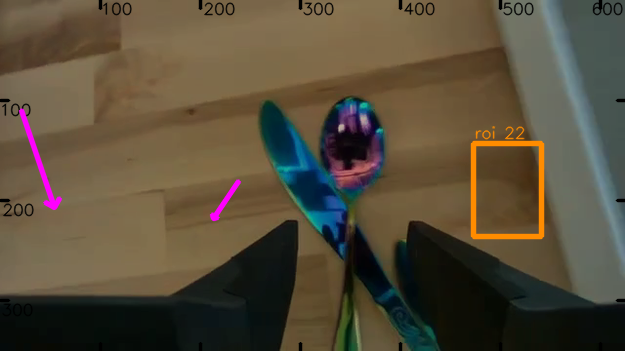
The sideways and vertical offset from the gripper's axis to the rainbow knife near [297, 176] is 0.8 in to the left and 0.1 in up.
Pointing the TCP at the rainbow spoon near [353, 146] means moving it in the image up.
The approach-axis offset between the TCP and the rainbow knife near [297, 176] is 2.0 in.
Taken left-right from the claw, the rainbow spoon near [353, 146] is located 0.3 in to the right.
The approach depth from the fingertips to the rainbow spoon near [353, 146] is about 1.8 in.
